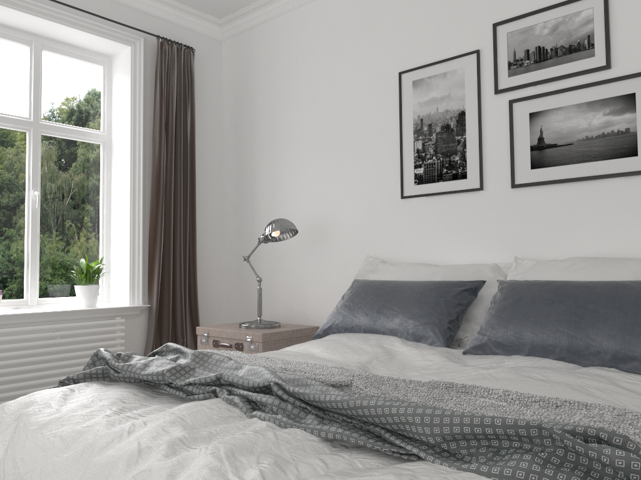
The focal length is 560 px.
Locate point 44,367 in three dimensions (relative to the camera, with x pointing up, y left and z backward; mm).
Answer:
(-793, 1721, -3458)

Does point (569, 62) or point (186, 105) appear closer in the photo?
point (569, 62)

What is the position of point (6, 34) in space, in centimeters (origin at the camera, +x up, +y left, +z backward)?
(140, 214, -379)

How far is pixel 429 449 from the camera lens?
1181 mm

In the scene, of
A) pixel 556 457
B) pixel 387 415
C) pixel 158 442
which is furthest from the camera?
pixel 158 442

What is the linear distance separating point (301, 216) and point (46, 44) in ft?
7.24

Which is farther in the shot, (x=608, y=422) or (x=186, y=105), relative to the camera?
(x=186, y=105)

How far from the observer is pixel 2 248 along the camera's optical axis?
373 centimetres

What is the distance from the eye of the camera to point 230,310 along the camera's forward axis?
458 cm

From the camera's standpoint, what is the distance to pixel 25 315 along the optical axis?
3.43 meters

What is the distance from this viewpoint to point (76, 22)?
12.6ft

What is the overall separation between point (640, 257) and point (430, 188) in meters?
1.19

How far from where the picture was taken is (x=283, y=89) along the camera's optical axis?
167 inches

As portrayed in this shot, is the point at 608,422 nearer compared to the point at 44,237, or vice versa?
the point at 608,422

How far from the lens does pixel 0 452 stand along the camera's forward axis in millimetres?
1677

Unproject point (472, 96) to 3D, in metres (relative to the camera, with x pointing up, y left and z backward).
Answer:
(0.83, -0.88, -3.19)

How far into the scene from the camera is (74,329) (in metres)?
3.72

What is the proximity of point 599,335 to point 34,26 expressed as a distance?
12.8ft

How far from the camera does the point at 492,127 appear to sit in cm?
311

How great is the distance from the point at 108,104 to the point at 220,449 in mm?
3697

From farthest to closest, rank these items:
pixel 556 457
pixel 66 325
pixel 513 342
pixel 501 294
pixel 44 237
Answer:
1. pixel 44 237
2. pixel 66 325
3. pixel 501 294
4. pixel 513 342
5. pixel 556 457

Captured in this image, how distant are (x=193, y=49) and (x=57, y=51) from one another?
100 cm

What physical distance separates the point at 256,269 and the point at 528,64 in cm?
245
